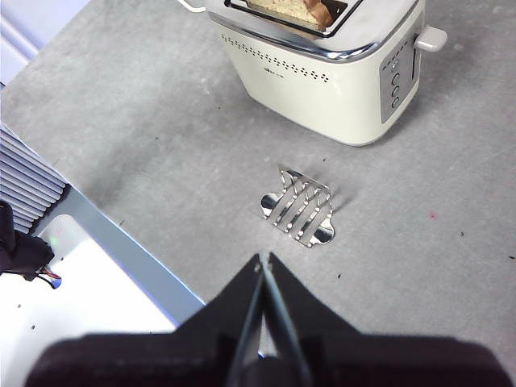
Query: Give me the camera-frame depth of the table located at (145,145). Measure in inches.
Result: 24.7 in
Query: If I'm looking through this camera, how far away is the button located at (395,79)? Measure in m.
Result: 0.408 m
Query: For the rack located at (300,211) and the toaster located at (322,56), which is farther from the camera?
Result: the rack
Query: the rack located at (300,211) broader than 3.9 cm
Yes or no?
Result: yes
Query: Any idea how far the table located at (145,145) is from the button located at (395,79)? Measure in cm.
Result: 41.6 cm
